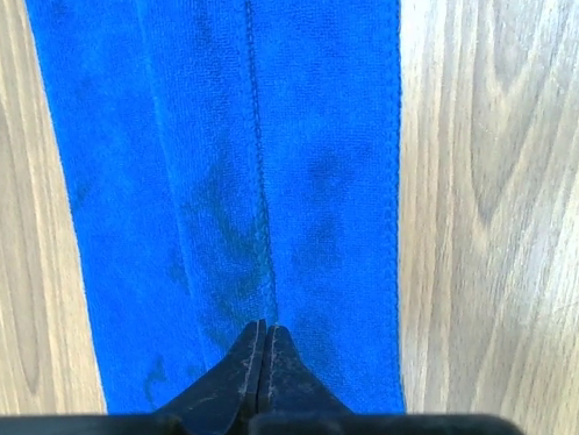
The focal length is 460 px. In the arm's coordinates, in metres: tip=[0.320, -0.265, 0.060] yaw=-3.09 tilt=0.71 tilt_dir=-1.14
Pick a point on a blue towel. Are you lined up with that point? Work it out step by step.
Blue towel: at (227, 127)
Where the gripper would land, going straight down: (300, 299)
Offset right in the image ≈ -0.028 m
Offset up in the image ≈ 0.069 m
Image right, in the arm's axes = (cos(yaw), sin(yaw)) = (cos(-3.09), sin(-3.09)) = (-0.999, -0.052)
Image up, in the arm's axes = (-sin(yaw), cos(yaw)) = (0.052, -0.999)
Move = offset right × image right + offset up × image up = -0.028 × (-0.999, -0.052) + 0.069 × (0.052, -0.999) = (0.032, -0.067) m
New position = tip + move = (0.320, -0.265) + (0.032, -0.067) = (0.352, -0.332) m
Length of the move = √(0.032² + (-0.067)²) = 0.074 m
Lined up (within 0.02 m)? 0.074 ≥ 0.02, so no
